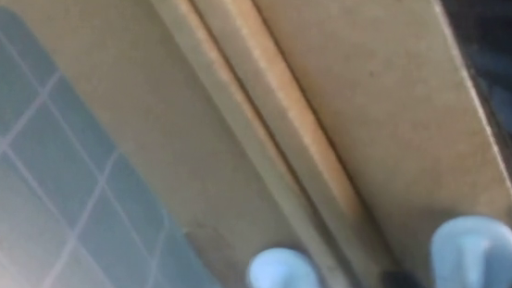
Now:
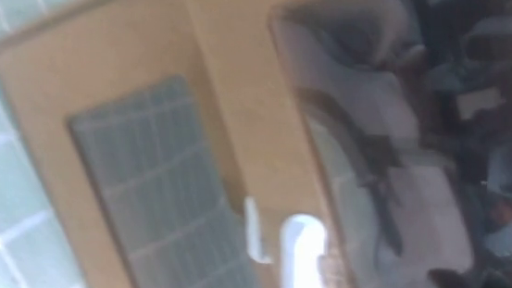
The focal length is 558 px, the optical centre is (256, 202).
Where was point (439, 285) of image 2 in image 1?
on the gripper
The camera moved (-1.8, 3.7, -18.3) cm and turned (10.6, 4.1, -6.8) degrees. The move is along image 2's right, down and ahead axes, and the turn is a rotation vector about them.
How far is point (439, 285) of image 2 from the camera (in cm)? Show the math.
In image 1: it moves with the camera, so can't triangulate
Depth ≈ 10.7 cm
